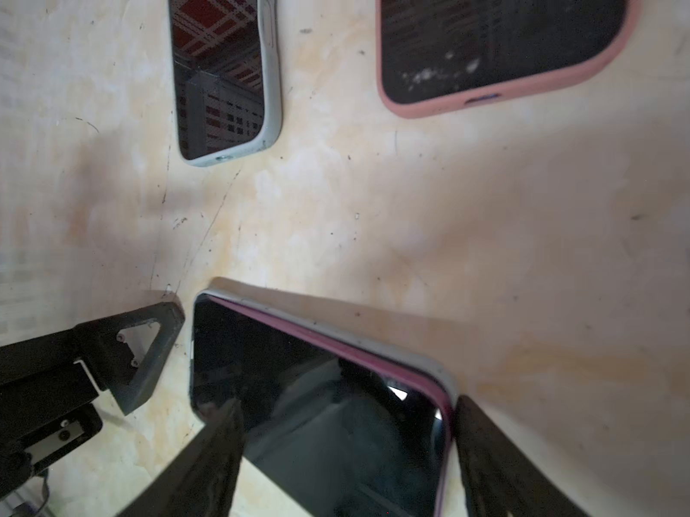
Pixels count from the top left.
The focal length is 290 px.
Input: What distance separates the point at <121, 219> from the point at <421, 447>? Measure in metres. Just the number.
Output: 0.250
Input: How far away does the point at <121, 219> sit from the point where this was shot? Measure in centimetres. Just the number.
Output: 22.4
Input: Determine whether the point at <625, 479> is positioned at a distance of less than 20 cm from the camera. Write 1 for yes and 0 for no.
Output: 1
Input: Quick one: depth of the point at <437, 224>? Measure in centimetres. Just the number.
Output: 11.0
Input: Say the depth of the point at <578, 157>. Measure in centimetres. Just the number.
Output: 8.8
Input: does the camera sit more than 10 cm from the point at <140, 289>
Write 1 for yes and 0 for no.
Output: 1
